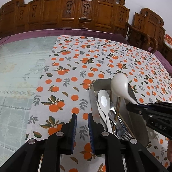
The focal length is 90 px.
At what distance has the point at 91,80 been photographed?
0.322 m

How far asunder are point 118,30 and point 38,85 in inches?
49.75

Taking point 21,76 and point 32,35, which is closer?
point 21,76

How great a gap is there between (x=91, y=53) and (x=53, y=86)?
0.264 metres

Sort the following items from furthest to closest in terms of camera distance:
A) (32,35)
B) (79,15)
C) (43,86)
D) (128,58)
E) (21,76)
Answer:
(79,15)
(32,35)
(128,58)
(21,76)
(43,86)

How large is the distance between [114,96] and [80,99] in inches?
4.42

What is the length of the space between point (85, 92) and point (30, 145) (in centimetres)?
23.9

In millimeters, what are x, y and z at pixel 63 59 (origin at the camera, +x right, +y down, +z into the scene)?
(-94, -114, 380)

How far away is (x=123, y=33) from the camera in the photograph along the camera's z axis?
109.3cm

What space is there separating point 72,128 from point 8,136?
0.776 ft

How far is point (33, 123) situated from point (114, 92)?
217mm

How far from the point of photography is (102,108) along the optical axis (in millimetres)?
234

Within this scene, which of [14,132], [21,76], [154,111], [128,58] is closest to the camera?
[154,111]

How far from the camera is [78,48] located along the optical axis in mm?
456

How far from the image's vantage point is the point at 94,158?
0.169 meters

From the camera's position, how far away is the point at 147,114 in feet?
0.425

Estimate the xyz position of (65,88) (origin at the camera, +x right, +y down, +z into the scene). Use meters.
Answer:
(-0.065, 0.007, 0.286)

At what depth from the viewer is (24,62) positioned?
1.165 feet

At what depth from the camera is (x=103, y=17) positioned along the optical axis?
96.9 centimetres

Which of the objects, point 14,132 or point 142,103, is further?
point 142,103

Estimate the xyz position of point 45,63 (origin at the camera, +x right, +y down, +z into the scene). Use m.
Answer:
(-0.165, -0.094, 0.351)

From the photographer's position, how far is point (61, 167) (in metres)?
0.144

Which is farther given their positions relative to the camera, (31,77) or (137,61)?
(137,61)
